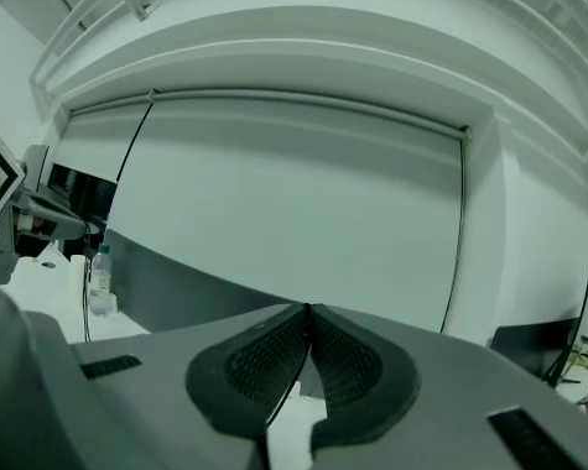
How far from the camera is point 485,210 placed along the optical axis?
0.469 m

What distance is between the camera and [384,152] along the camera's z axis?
0.647 m

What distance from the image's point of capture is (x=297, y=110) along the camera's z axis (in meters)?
0.713

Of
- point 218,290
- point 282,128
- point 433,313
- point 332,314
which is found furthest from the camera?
point 282,128

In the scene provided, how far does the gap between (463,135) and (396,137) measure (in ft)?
1.123

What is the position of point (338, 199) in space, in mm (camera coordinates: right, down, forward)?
(163, -129, 663)

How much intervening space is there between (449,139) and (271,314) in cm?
98.6

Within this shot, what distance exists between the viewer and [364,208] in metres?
0.647

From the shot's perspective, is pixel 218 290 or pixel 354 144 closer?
pixel 218 290

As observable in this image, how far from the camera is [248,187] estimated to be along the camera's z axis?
2.349ft

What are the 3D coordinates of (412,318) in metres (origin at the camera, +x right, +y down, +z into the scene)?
(0.431, 0.323, 0.596)

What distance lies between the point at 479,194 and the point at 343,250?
58.0 cm

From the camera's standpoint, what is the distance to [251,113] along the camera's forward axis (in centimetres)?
74.4

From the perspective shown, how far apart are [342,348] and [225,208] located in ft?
2.370

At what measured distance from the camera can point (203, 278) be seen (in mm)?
438

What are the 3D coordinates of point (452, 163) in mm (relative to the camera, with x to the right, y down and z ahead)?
(675, -292, 600)

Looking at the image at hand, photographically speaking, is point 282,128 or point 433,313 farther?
point 282,128

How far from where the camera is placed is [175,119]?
814 mm

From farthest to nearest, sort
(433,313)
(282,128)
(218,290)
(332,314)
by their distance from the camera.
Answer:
(282,128) > (433,313) > (218,290) > (332,314)

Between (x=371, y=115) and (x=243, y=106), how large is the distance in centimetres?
59.5

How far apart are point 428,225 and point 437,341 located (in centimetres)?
71.2

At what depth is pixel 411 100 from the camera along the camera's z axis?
1.849 feet

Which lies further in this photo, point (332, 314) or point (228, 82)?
point (228, 82)
